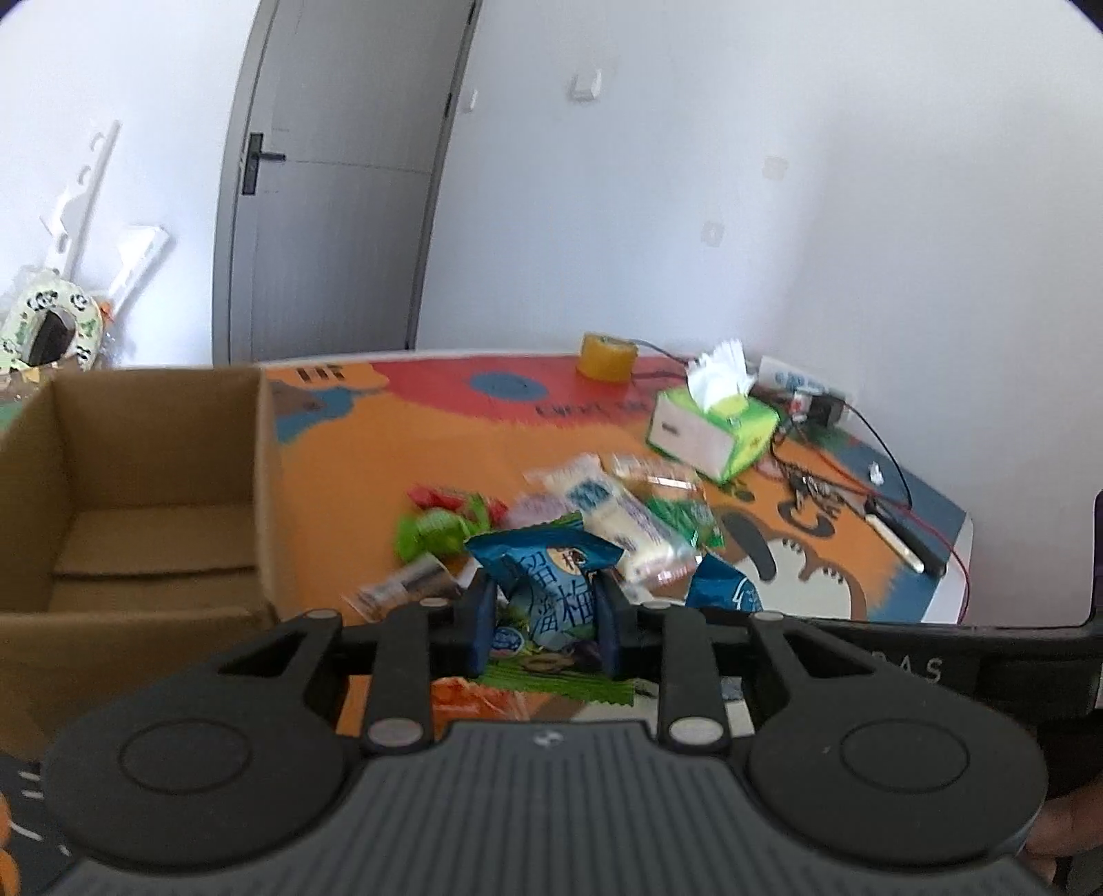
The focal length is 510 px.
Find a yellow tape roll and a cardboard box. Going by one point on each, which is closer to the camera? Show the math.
Yellow tape roll: pixel (606, 359), depth ≈ 69.5 cm
Cardboard box: pixel (143, 555), depth ≈ 23.1 cm
Depths: 23.1 < 69.5
Closer to the camera: cardboard box
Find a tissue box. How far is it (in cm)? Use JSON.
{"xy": [714, 443], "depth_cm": 48.0}
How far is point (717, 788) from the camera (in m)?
0.048
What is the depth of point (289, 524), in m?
0.309
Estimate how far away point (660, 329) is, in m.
1.120
